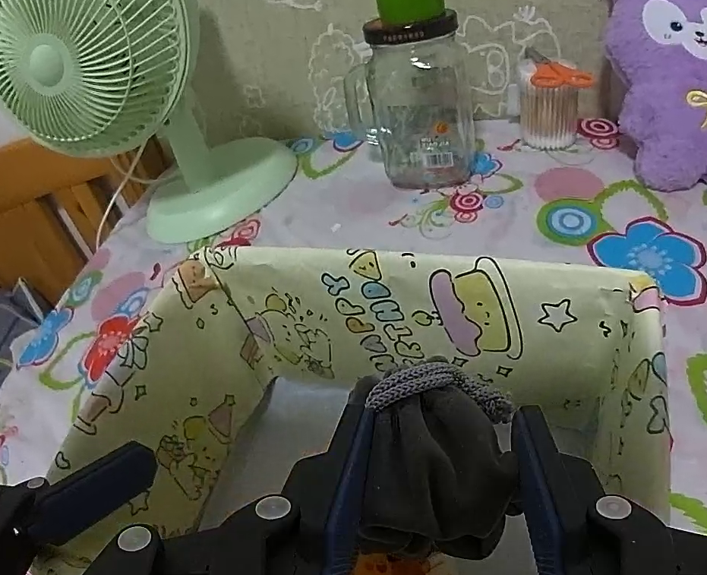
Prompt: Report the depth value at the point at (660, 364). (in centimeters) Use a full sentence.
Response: In camera coordinates, the point at (660, 364) has a depth of 10.7 cm.

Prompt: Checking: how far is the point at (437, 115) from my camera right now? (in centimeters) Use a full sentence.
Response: The z-distance from the camera to the point at (437, 115) is 33.1 cm.

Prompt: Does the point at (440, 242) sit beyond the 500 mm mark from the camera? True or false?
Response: False

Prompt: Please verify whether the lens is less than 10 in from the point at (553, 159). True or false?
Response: False

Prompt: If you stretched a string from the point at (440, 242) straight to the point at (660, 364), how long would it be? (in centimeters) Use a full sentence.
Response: In the real scene, the point at (440, 242) and the point at (660, 364) are separated by 22.2 cm, point to point.

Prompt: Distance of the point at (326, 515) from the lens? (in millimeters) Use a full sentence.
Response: The depth of the point at (326, 515) is 77 mm.

